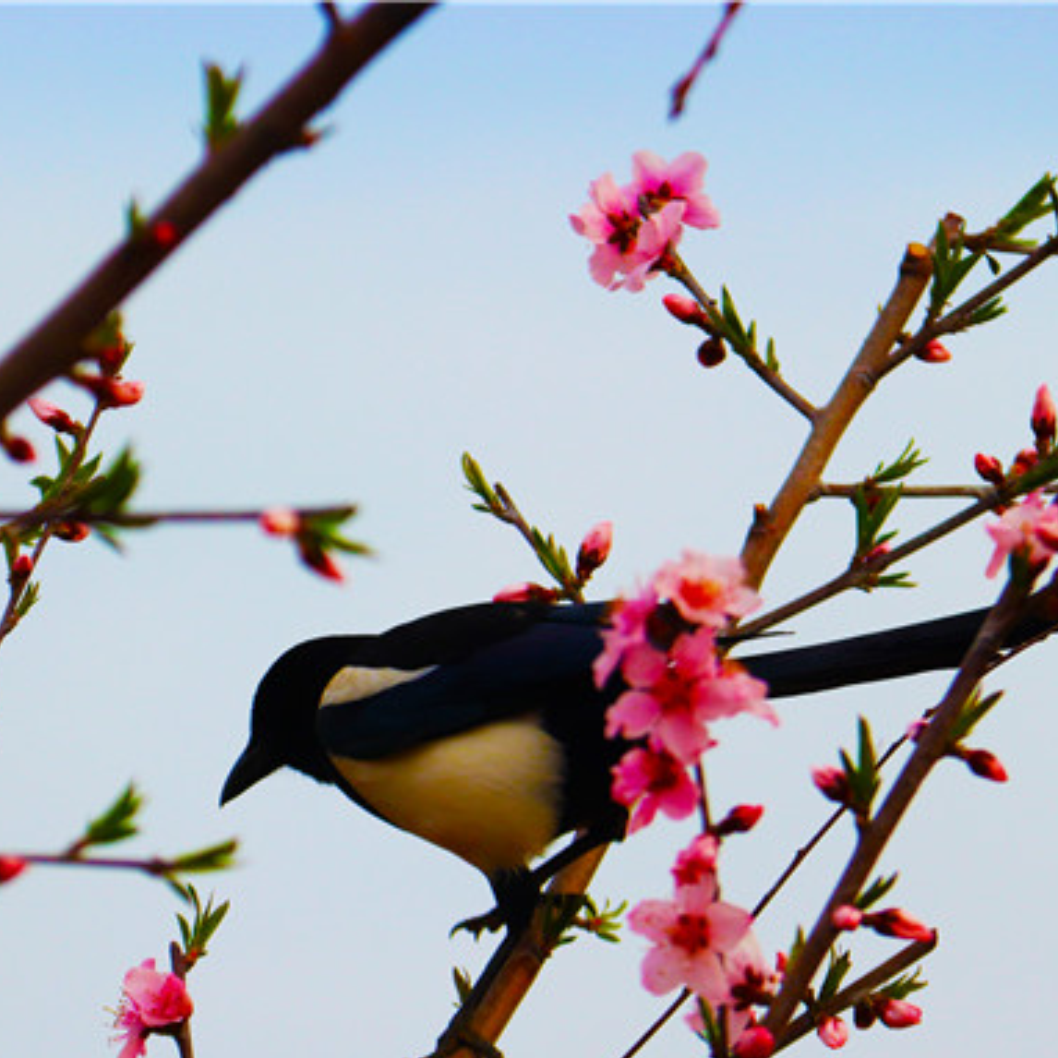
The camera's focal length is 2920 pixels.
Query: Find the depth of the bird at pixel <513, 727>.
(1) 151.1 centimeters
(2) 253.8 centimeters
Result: 1
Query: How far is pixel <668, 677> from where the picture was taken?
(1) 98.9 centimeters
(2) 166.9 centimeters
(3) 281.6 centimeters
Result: 1
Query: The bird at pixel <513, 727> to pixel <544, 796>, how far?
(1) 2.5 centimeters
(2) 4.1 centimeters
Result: 2
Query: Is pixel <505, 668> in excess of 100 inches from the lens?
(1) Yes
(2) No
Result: 2
